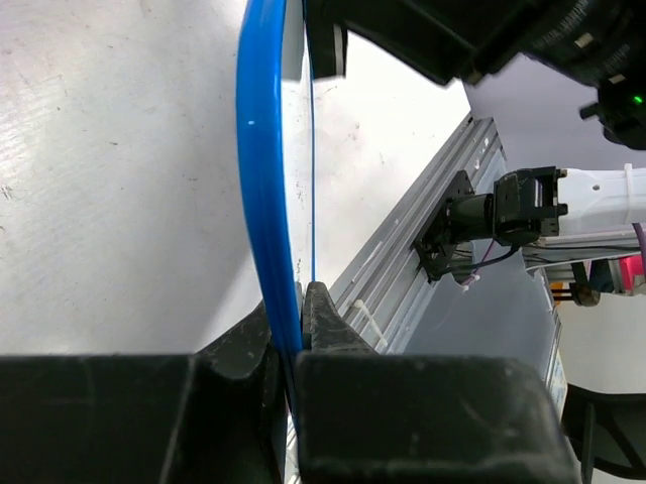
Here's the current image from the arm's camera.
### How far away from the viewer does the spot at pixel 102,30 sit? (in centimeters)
25.2

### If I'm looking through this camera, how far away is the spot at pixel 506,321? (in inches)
28.2

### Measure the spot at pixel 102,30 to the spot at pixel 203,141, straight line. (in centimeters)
9.2

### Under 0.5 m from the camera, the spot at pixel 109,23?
Yes

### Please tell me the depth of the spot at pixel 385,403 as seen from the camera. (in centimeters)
3.2

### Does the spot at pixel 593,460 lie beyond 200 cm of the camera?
No

